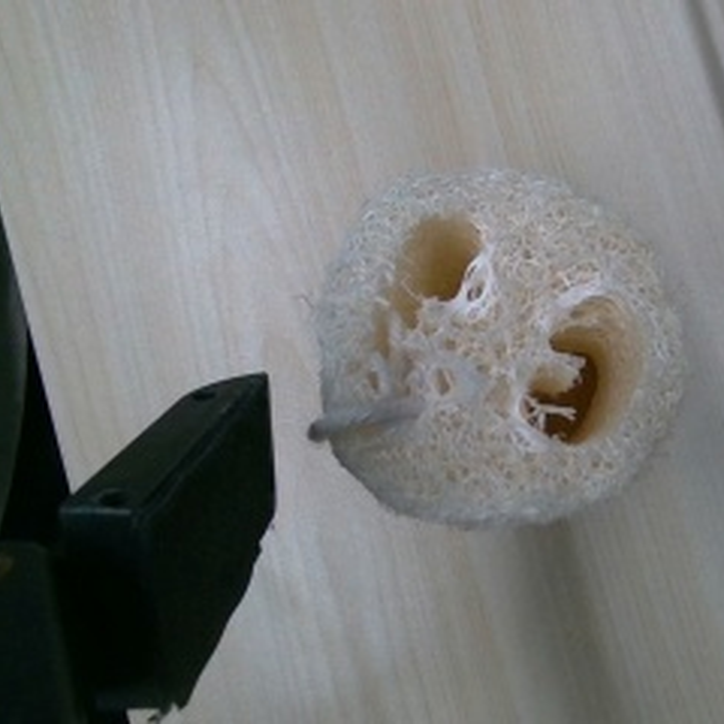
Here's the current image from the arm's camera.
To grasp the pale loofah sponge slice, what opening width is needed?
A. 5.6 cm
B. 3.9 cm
A.
